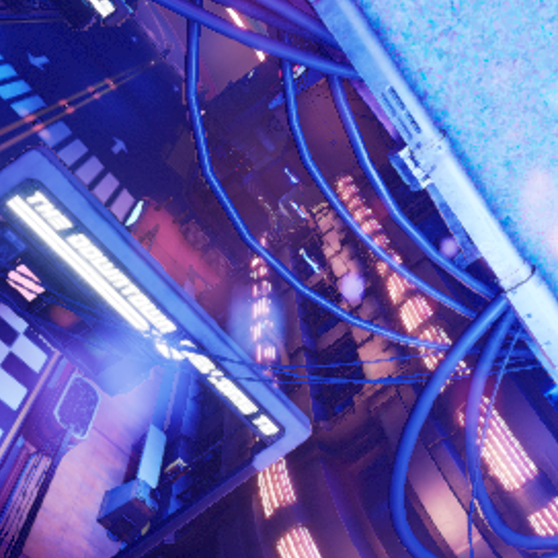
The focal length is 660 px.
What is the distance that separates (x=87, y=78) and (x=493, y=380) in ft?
117

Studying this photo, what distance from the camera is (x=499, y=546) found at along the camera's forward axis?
43.3ft

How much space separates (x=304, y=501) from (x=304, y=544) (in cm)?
121

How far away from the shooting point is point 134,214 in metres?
33.4

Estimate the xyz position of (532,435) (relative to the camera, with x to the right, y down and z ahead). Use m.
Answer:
(5.19, 3.22, 12.75)

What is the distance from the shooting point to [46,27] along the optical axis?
41994mm

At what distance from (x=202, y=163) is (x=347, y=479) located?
10.1 meters

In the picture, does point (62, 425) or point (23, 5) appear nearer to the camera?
point (62, 425)

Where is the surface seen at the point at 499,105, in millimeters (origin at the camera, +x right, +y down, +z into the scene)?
(1638, -1287, 4617)

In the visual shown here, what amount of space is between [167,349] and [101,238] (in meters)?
1.72

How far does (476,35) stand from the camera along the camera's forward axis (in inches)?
174

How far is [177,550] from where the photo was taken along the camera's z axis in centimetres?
1683

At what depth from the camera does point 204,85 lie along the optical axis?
80660 mm

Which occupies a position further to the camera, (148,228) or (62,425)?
(148,228)

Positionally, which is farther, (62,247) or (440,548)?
(440,548)

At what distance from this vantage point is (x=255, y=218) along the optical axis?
150 ft

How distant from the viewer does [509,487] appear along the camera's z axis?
12421 millimetres

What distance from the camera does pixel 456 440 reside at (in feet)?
45.6

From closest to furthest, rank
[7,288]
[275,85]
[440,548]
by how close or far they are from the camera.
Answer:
[7,288] → [440,548] → [275,85]

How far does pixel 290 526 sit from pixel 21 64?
2824 centimetres

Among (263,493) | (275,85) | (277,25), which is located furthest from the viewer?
(275,85)

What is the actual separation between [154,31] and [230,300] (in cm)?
5812

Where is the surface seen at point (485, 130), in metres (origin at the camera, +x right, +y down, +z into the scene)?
(1.56, -1.12, 4.71)
